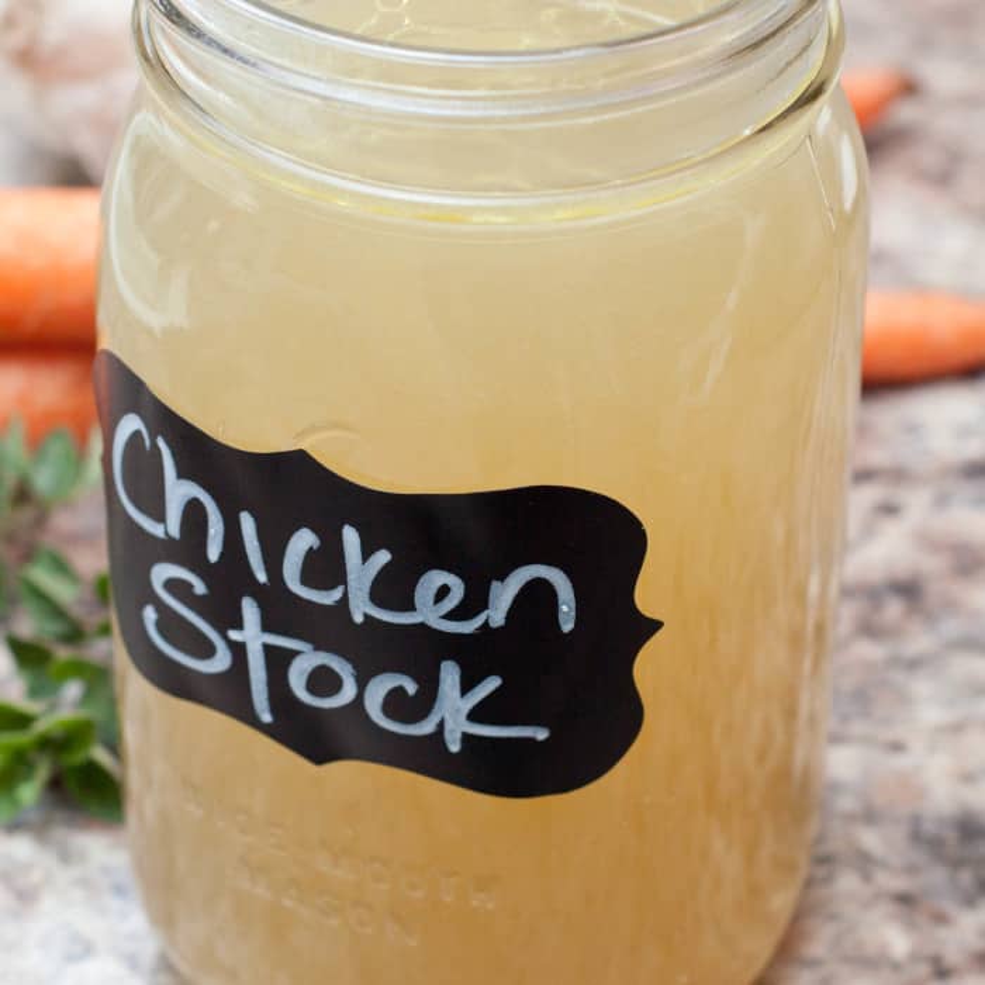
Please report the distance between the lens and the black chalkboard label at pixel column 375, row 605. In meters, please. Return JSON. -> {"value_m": 0.314}
